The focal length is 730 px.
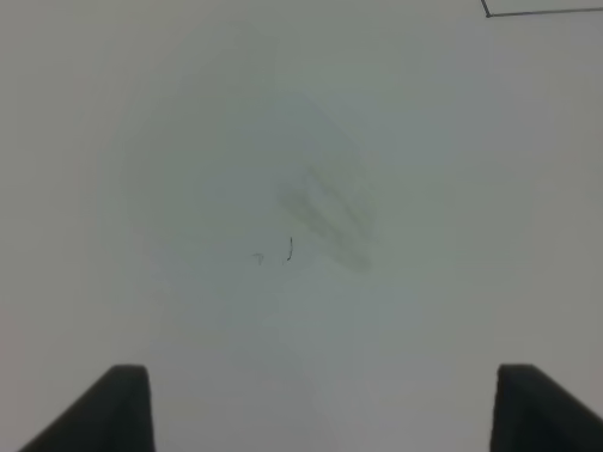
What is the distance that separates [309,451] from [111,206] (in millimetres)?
166

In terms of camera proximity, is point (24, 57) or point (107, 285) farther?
point (24, 57)

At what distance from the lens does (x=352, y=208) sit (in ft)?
1.281

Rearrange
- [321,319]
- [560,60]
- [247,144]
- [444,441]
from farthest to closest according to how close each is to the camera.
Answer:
[560,60] → [247,144] → [321,319] → [444,441]

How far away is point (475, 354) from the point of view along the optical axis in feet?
1.136

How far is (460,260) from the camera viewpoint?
374mm

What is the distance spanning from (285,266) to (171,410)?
0.090m

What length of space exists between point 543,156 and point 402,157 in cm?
7.9

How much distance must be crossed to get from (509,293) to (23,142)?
277 mm

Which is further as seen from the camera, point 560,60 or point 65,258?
point 560,60

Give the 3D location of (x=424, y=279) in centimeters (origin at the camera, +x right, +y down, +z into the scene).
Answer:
(6.2, 2.7, 36.8)

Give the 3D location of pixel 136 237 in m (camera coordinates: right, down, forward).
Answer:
(-0.086, 0.006, 0.380)

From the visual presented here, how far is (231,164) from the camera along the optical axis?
40.6 centimetres

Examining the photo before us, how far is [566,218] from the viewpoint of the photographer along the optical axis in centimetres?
38.8

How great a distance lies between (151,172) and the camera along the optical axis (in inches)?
15.86

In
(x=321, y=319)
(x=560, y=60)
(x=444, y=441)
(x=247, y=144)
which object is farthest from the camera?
(x=560, y=60)

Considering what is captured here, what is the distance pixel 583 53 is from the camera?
45.5 centimetres

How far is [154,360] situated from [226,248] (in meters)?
0.068

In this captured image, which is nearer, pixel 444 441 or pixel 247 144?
pixel 444 441

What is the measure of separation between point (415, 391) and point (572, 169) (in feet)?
0.529

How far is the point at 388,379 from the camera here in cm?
33.9

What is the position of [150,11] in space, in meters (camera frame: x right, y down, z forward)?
(-0.099, -0.141, 0.474)

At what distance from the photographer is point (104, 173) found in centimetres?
40.3
